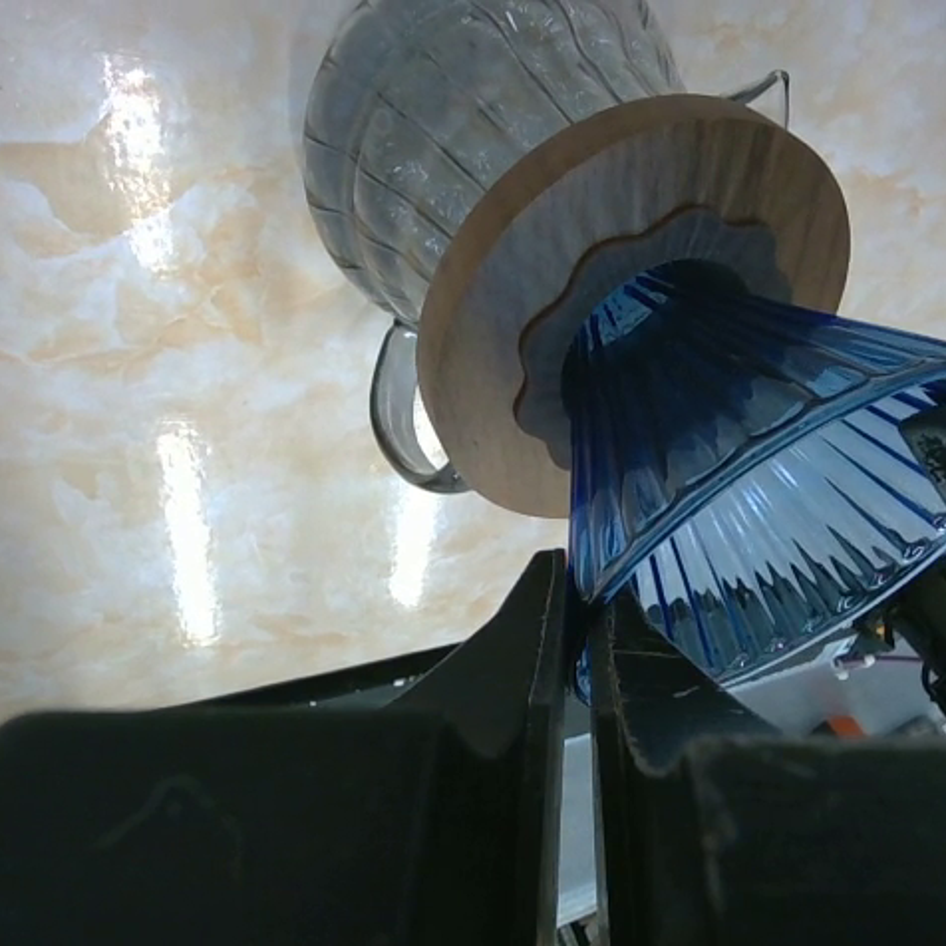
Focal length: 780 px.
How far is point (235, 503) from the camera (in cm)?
28.5
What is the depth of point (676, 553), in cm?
17.8
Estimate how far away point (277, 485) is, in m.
0.29
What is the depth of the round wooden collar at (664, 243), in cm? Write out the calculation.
Real size ≈ 8.6 cm
Edges: (433, 422), (798, 141)
Apparent size = √((798 − 433)² + (422 − 141)²) = 461 px
Distance from the camera = focal length × real size ÷ apparent size = 780 × 8.6 ÷ 461 = 14.6 cm
